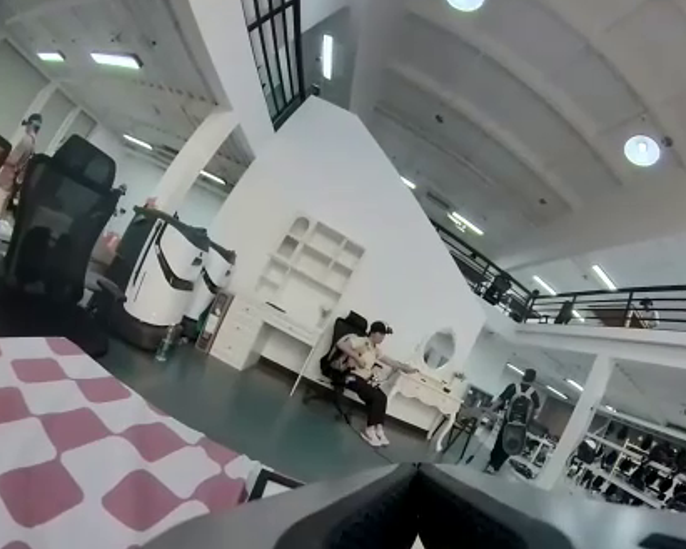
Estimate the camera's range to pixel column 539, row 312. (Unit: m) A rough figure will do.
4.7 m
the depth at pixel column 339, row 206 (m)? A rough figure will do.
3.3 m
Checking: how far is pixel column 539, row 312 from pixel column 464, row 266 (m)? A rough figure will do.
2.2 m
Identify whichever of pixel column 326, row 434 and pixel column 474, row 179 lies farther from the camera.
pixel column 474, row 179
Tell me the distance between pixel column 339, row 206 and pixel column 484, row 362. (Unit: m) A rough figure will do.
5.0 m
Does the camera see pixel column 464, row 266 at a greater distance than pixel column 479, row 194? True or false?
false
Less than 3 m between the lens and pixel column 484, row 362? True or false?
false
